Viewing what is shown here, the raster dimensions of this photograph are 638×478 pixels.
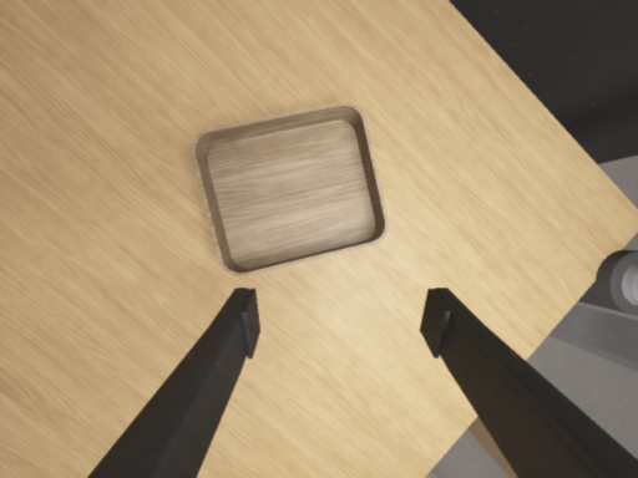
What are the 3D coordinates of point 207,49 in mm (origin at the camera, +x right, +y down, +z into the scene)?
(-135, -231, 297)

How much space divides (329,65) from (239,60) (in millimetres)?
111

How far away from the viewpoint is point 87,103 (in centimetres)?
28.8

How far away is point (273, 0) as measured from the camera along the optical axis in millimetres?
302

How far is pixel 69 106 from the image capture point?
0.939 feet

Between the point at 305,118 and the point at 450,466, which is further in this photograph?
the point at 450,466

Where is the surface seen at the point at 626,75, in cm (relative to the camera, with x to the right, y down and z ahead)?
(49.3, -26.3, 39.3)

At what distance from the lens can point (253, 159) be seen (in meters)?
0.30

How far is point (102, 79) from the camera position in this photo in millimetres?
288

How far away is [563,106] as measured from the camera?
19.16 inches

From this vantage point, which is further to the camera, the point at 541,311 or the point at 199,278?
the point at 541,311

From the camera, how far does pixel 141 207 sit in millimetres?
296

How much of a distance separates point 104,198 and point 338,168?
28.5 cm

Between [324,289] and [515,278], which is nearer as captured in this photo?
[324,289]

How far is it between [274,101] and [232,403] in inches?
15.24

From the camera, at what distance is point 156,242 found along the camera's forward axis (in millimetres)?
299

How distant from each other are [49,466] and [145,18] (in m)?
0.55
